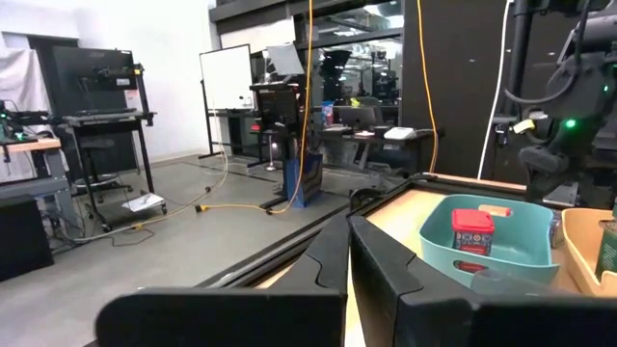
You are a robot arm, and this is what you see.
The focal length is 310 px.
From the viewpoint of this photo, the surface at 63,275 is 220.2 centimetres away.
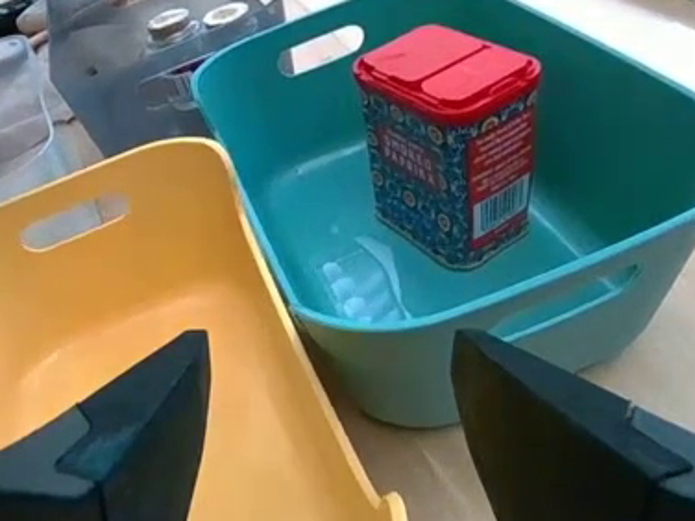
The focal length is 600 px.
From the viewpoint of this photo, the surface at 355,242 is 29.7 centimetres away.
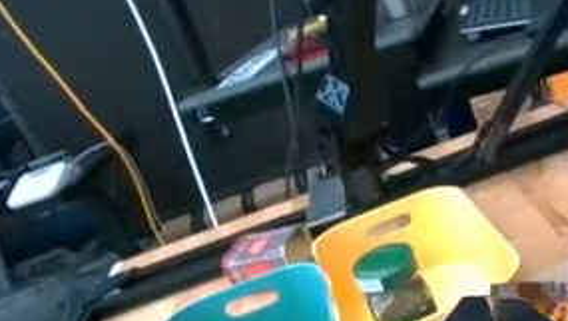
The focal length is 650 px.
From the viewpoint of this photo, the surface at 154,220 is 287.0 centimetres away.
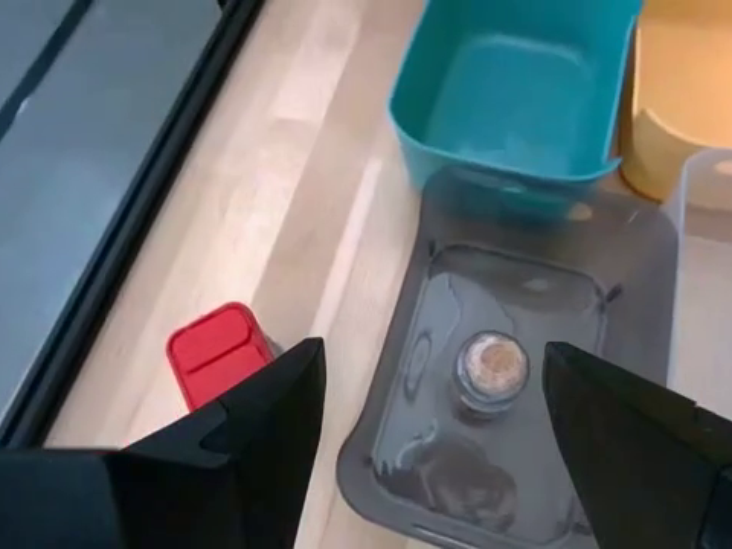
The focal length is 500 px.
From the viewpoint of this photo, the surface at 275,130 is 41.5 centimetres away.
